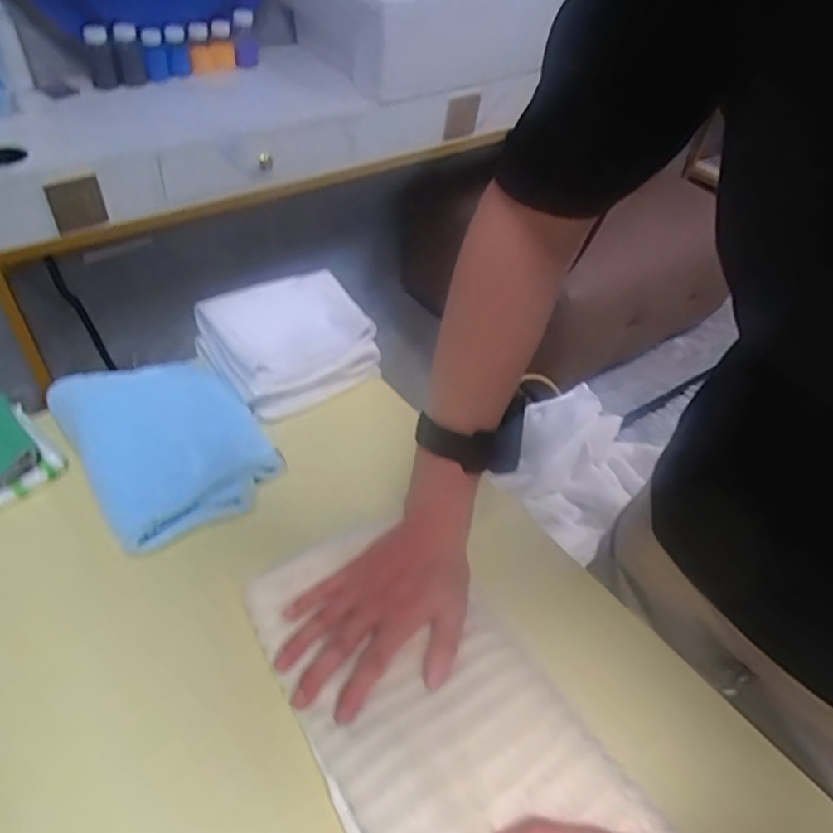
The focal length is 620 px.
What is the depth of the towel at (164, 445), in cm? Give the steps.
Edges: (75, 374), (164, 546)
True size: about 19.8 cm
Size in pixels = sqrt((164 - 75)^2 + (546 - 374)^2) = 194 px
Distance from the camera = focal length * true size / size in pixels = 620 * 19.8 / 194 = 63.3 cm
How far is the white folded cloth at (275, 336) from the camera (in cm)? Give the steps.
Edges: (213, 369), (372, 320)
True size: about 19.4 cm
Size in pixels = sqrt((372 - 213)^2 + (369 - 320)^2) = 166 px
Distance from the camera = focal length * true size / size in pixels = 620 * 19.4 / 166 = 72.5 cm
